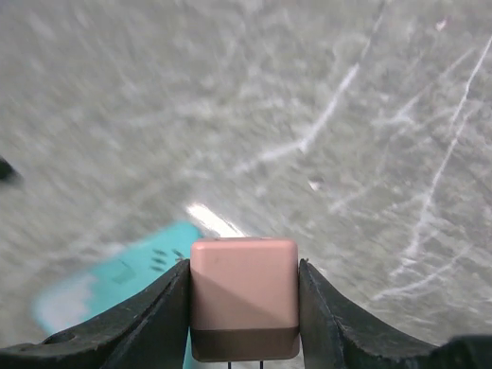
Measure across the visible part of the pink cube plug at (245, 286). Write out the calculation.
Actual span ≈ 4.5 cm
Endpoints: (245, 237), (245, 360)
Apparent span = 360 - 237 = 123 px
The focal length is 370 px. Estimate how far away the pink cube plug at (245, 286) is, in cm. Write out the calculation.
Depth = focal length * actual span / apparent span = 370 * 4.5 / 123 = 13.5 cm
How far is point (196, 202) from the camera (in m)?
0.333
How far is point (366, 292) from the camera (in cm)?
27.9
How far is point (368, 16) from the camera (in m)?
0.363
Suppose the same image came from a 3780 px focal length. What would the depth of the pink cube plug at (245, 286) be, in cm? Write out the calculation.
Depth = focal length * actual span / apparent span = 3780 * 4.5 / 123 = 138.3 cm
